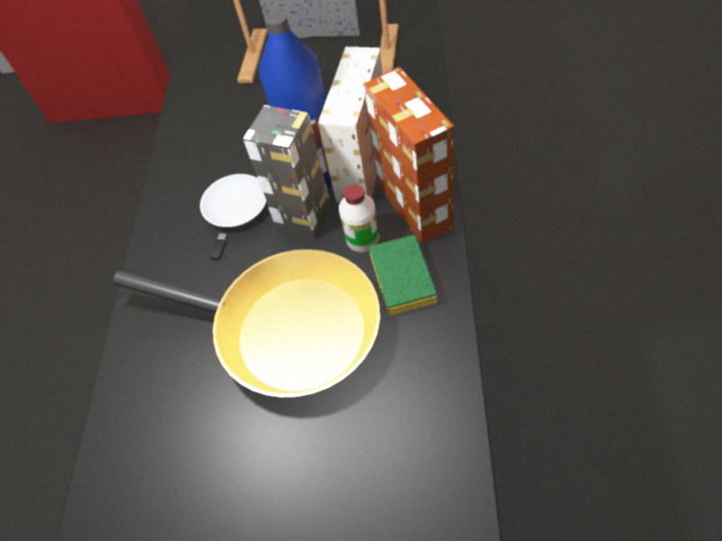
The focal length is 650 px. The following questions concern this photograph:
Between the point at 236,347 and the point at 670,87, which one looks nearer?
the point at 236,347

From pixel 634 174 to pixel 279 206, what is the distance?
121.4 cm

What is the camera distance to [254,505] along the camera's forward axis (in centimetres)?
83.1

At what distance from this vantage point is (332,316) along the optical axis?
97.1cm

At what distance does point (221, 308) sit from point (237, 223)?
193mm

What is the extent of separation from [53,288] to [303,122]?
1243 millimetres

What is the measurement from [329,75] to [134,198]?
38.06 inches

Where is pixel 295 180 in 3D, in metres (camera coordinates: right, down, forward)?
(-0.095, -0.130, 0.945)

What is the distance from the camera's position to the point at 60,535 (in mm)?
839

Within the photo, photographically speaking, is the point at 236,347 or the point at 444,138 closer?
the point at 444,138

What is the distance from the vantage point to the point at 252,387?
875 mm

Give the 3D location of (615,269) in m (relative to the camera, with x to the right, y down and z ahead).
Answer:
(0.647, -0.003, 1.657)

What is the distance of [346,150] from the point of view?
984 millimetres

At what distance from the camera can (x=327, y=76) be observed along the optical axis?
1.287 m

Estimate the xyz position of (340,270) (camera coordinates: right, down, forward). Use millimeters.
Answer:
(-31, 1, 986)

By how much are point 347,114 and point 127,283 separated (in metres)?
0.412

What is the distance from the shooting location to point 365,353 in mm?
883

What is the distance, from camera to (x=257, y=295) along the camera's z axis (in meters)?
1.001

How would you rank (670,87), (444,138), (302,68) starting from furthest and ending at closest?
1. (670,87)
2. (302,68)
3. (444,138)

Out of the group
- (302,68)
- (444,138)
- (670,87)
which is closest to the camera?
(444,138)

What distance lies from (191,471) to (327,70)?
807mm

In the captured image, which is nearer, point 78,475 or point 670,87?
point 78,475

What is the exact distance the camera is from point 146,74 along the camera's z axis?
6.815 feet
